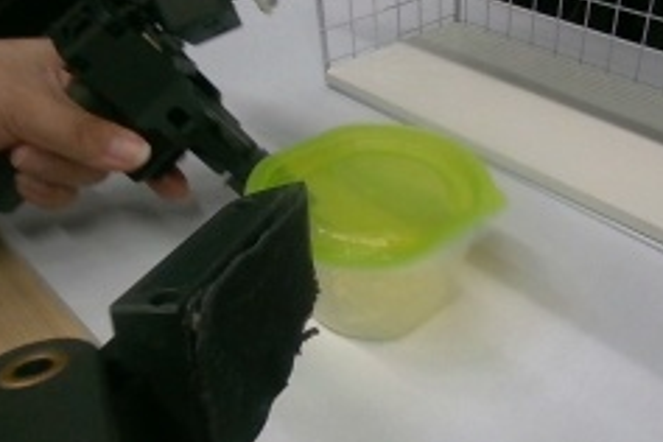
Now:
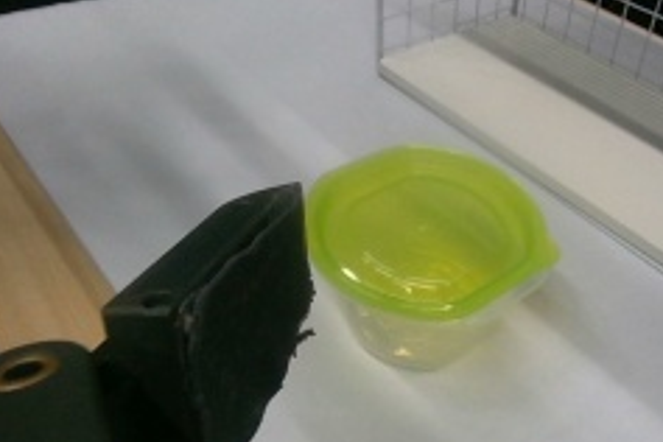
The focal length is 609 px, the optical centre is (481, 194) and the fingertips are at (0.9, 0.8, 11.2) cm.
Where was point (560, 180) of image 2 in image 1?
[512, 156]
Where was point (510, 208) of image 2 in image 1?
[457, 171]
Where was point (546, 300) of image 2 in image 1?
[506, 264]
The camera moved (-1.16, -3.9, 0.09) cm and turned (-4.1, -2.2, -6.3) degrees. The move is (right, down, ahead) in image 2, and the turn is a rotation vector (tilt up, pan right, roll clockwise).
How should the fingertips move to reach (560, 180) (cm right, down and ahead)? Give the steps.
Match in image 1: (512, 156)
Lens distortion: small
Without the rotation = (512, 156) rotated by (4.1, 2.2, 6.3) degrees = (542, 117)
Shift in y = 117 - 180 = -63 px
Pixels from centre = 117 - 194 = -77 px
Depth = (focal length * move down - pixels from centre * move ahead) / shift = (609 * (-3.9) - (-77) * 0.09) / (-63) = (-2375.1 - (-6.93)) / (-63) = -2368.17 / (-63) = 37.6 cm
Right of the camera = (x - centre x) * depth / focal length = (560 - 481) * 37.6 / 609 = 4.9 cm
Down from the camera = (y - centre y) * depth / focal length = (180 - 194) * 37.6 / 609 = -0.9 cm
From the fingertips = (right, down, depth) - fingertips = (4.9, -0.9, 37.6) - (0.9, 0.8, 11.2) = (4.0, -1.7, 26.4) cm
Would the fingertips close on that exact spot? no
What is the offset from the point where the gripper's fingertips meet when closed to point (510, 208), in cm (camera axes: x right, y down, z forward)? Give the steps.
Match in image 1: (457, 171)
Lens distortion: small
Without the rotation = (457, 171) rotated by (4.1, 2.2, 6.3) degrees = (485, 126)
Shift in y = 126 - 208 = -82 px
Pixels from centre = 126 - 194 = -68 px
Depth = (focal length * move down - pixels from centre * move ahead) / shift = (609 * (-3.9) - (-68) * 0.09) / (-82) = (-2375.1 - (-6.12)) / (-82) = -2368.98 / (-82) = 28.9 cm
Right of the camera = (x - centre x) * depth / focal length = (510 - 481) * 28.9 / 609 = 1.4 cm
Down from the camera = (y - centre y) * depth / focal length = (208 - 194) * 28.9 / 609 = 0.7 cm
From the fingertips = (right, down, depth) - fingertips = (1.4, 0.7, 28.9) - (0.9, 0.8, 11.2) = (0.5, -0.1, 17.7) cm
Would the fingertips close on that exact spot? no
